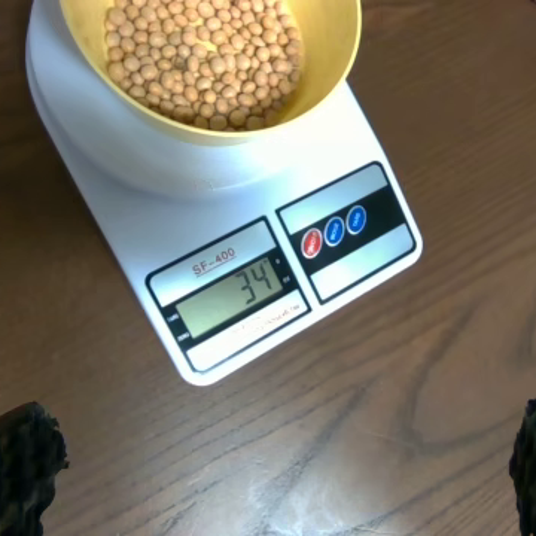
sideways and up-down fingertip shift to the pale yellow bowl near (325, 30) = Right: 1.6 cm, up: 7.3 cm.
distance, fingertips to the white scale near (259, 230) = 15.9 cm.
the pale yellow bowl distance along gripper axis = 17.5 cm.
